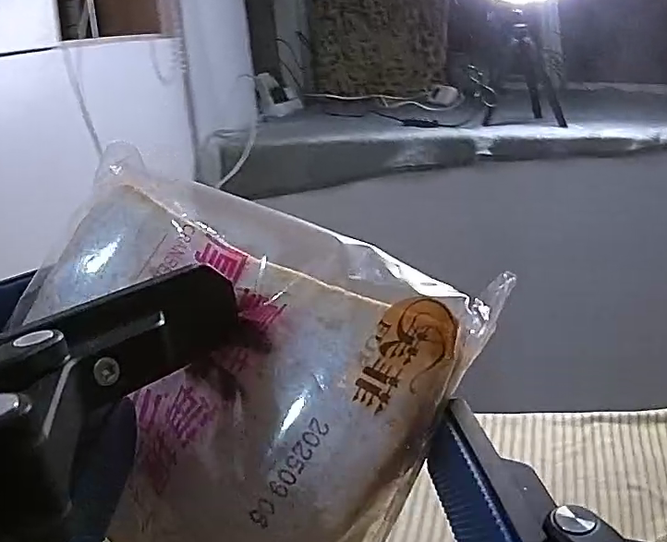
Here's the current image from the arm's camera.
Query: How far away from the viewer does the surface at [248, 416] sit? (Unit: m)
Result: 0.10m.
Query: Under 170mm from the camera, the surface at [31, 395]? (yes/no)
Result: Yes.
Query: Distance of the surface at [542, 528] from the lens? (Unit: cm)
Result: 8cm.
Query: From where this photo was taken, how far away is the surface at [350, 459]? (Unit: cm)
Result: 10cm.
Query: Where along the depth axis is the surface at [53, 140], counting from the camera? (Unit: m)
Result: 0.58m.
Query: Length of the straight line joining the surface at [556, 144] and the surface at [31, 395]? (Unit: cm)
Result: 84cm.
